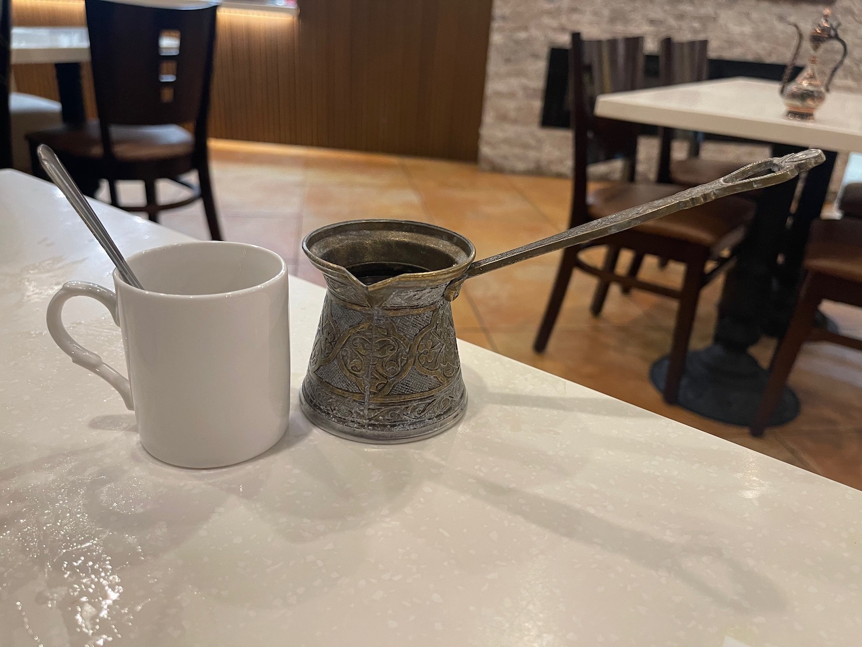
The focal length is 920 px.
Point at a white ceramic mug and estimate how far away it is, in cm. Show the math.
Location: (197, 348)
Edges: (149, 250), (249, 457)
Span in the image = sqrt((249 - 149)^2 + (457 - 250)^2) = 230 px
Physical span ≈ 8.7 cm
Distance = focal length * physical span / span in the image = 920 * 8.7 / 230 = 34.8 cm
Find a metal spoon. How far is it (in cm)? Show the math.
Location: (84, 211)
Edges: (39, 144), (141, 289)
Span in the image = sqrt((141 - 39)^2 + (289 - 144)^2) = 177 px
Physical span ≈ 6.7 cm
Distance = focal length * physical span / span in the image = 920 * 6.7 / 177 = 34.8 cm
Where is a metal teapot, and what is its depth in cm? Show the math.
Location: (412, 310)
Edges: (300, 391), (817, 150)
Span in the image = sqrt((817 - 300)^2 + (391 - 150)^2) = 570 px
Physical span ≈ 22.7 cm
Distance = focal length * physical span / span in the image = 920 * 22.7 / 570 = 36.6 cm
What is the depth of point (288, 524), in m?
0.340
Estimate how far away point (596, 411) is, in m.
0.401
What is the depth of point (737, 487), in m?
0.366
